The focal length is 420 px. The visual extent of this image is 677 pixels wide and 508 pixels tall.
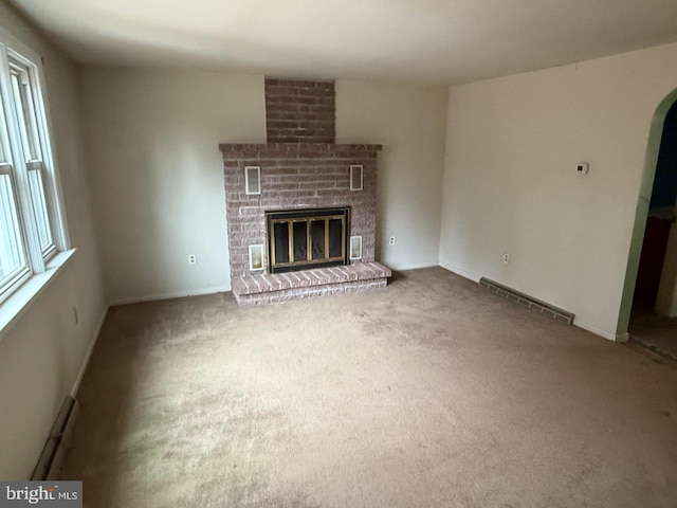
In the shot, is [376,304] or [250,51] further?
[376,304]

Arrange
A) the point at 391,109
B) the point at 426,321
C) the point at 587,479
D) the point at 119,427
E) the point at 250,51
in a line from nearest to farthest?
the point at 587,479, the point at 119,427, the point at 250,51, the point at 426,321, the point at 391,109

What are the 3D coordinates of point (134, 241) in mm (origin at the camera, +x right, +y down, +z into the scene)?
(-2006, -120, 4164)

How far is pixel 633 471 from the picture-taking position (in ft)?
6.66

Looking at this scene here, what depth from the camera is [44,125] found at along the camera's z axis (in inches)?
104

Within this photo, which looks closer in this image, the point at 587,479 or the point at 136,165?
the point at 587,479

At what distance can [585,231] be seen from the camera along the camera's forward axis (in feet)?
11.7

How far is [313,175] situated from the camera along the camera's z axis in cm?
454

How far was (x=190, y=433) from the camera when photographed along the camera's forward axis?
7.55 feet

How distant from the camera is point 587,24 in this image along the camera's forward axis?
239 centimetres

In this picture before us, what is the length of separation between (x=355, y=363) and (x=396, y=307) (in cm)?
120

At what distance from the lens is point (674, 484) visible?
6.42 feet

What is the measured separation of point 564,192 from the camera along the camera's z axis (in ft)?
12.3

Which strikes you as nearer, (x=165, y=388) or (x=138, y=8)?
(x=138, y=8)

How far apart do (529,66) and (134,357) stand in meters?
4.01

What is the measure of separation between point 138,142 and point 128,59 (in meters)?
0.77

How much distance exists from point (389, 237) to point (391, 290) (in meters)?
0.86

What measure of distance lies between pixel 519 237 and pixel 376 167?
171 cm

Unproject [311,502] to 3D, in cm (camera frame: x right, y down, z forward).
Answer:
(-12, 109, 185)

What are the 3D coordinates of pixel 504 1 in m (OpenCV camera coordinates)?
(0.78, -1.19, 2.00)

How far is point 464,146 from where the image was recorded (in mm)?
4938

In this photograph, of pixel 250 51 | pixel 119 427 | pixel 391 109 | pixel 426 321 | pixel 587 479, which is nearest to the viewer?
pixel 587 479

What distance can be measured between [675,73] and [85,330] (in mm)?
4521
